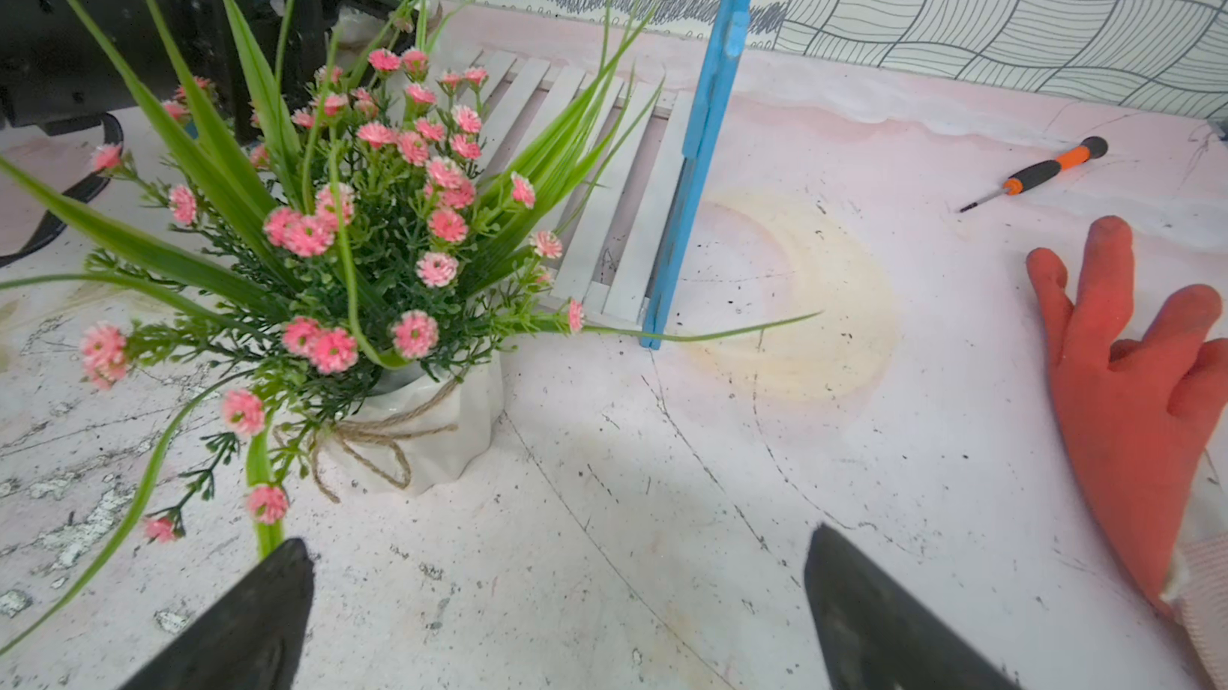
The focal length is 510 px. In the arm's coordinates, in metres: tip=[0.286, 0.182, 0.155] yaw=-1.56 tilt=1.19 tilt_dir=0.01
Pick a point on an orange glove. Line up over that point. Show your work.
Orange glove: at (1141, 395)
Where the gripper would land: (549, 664)
Offset right in the picture ≈ 0.279 m
Offset up in the picture ≈ 0.096 m
Picture right, in the arm's axes = (cos(yaw), sin(yaw)) = (cos(-1.56), sin(-1.56)) = (0.011, -1.000)
Picture up, in the arm's axes = (-sin(yaw), cos(yaw)) = (1.000, 0.011)
Move = offset right · picture right + offset up · picture up = 0.279 · (0.011, -1.000) + 0.096 · (1.000, 0.011) = (0.099, -0.278) m
Goal = tip + move = (0.286, 0.182) + (0.099, -0.278) = (0.385, -0.096) m
Distance to move = √(0.099² + (-0.278)²) = 0.295 m
Lined up to begin with (within 0.02 m)? 0.295 ≥ 0.02, so no
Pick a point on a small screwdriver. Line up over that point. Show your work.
Small screwdriver: at (1031, 177)
Where the gripper would land: (549, 664)
Offset right in the picture ≈ 0.337 m
Offset up in the picture ≈ 0.262 m
Picture right, in the arm's axes = (cos(yaw), sin(yaw)) = (cos(-1.56), sin(-1.56)) = (0.011, -1.000)
Picture up, in the arm's axes = (-sin(yaw), cos(yaw)) = (1.000, 0.011)
Move = offset right · picture right + offset up · picture up = 0.337 · (0.011, -1.000) + 0.262 · (1.000, 0.011) = (0.266, -0.334) m
Goal = tip + move = (0.286, 0.182) + (0.266, -0.334) = (0.552, -0.152) m
Distance to move = √(0.266² + (-0.334)²) = 0.427 m
Lined up to begin with (within 0.02 m)? 0.427 ≥ 0.02, so no
